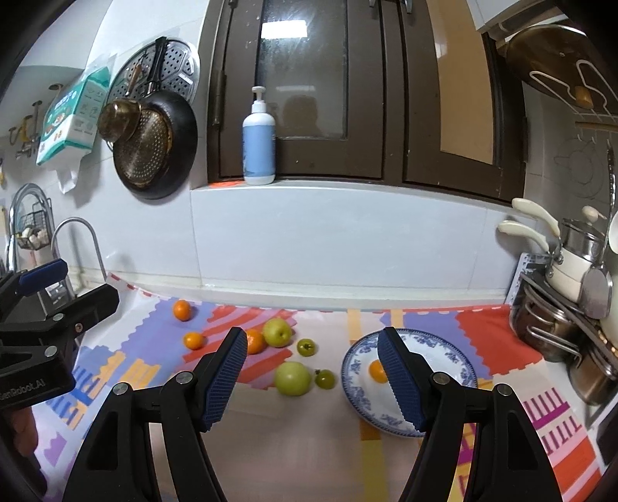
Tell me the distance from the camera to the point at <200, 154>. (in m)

0.40 metres

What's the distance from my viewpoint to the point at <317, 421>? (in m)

0.25 metres

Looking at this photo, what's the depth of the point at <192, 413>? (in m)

0.06 metres

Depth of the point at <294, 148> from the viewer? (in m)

0.42 metres

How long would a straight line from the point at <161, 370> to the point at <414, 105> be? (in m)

0.66 metres

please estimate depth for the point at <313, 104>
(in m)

0.39 metres

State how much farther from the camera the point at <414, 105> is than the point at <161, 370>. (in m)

0.07 metres

